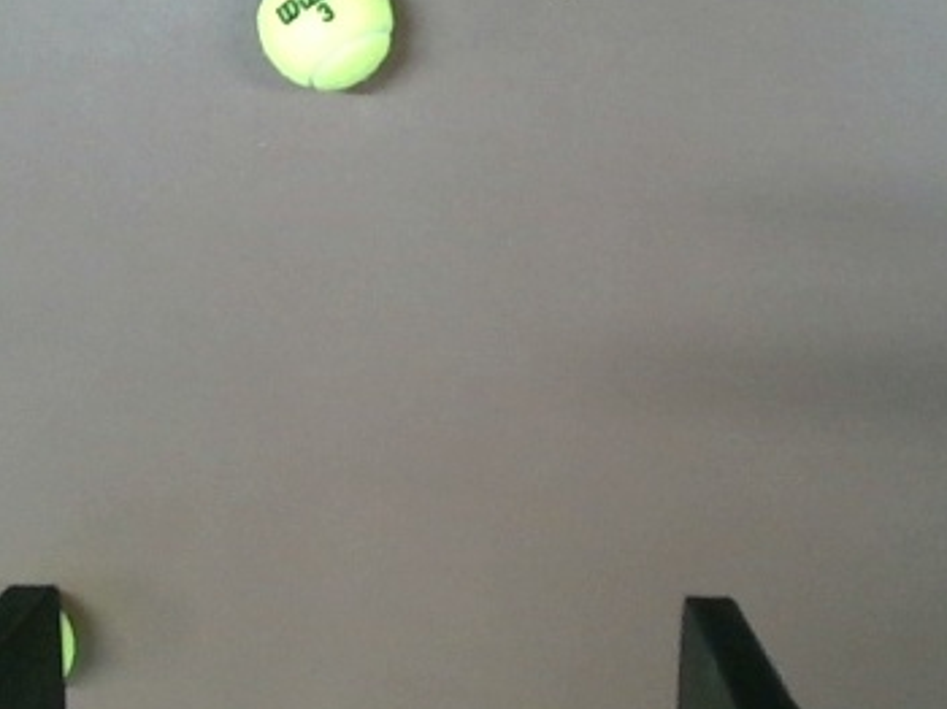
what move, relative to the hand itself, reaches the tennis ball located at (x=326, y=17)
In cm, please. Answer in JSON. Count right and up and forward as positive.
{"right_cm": -4.6, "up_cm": 14.9, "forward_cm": 36.5}
